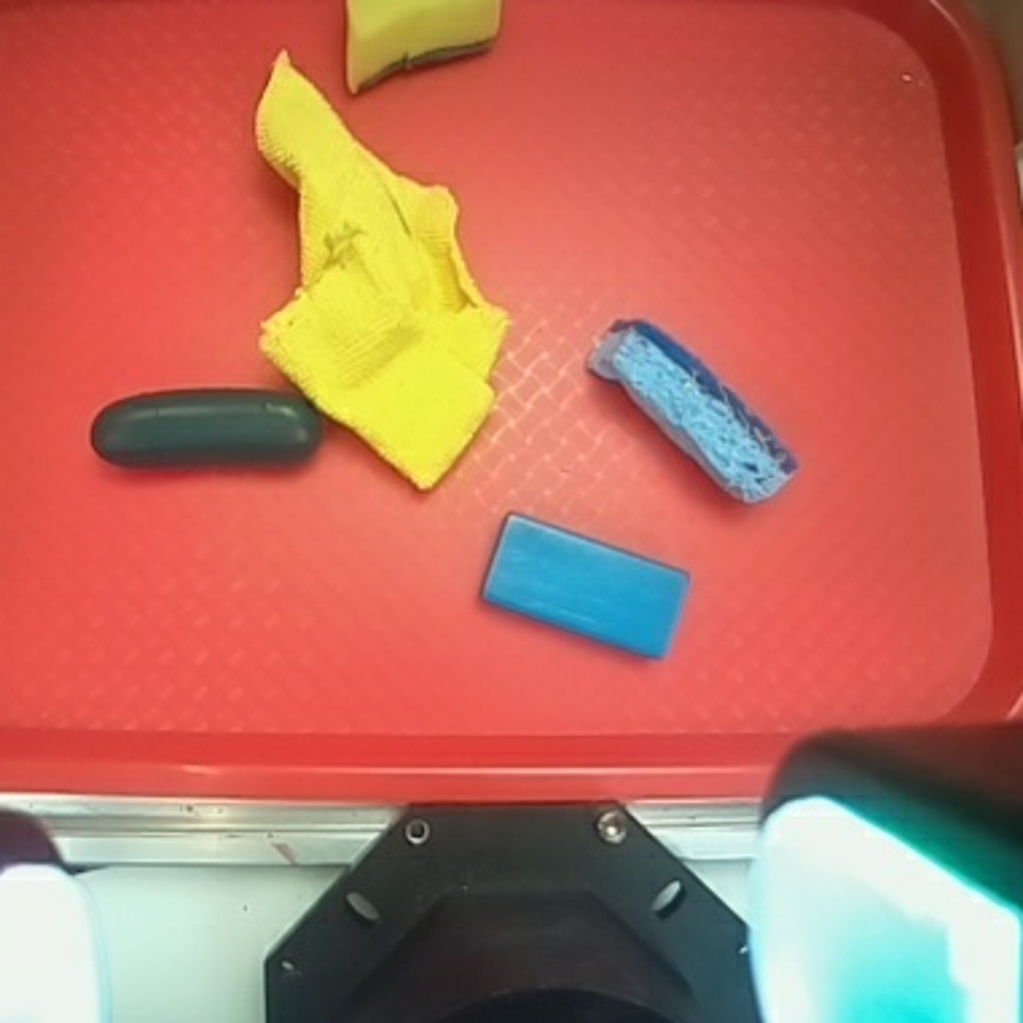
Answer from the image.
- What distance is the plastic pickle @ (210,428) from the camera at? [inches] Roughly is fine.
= 11
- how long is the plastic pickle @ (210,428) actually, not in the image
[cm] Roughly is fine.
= 7
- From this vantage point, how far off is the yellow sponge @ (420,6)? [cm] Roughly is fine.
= 29
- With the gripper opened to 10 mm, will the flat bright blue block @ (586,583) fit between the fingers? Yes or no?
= No
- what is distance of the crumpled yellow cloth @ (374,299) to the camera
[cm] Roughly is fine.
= 26
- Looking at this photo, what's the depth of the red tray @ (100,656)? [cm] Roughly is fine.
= 28
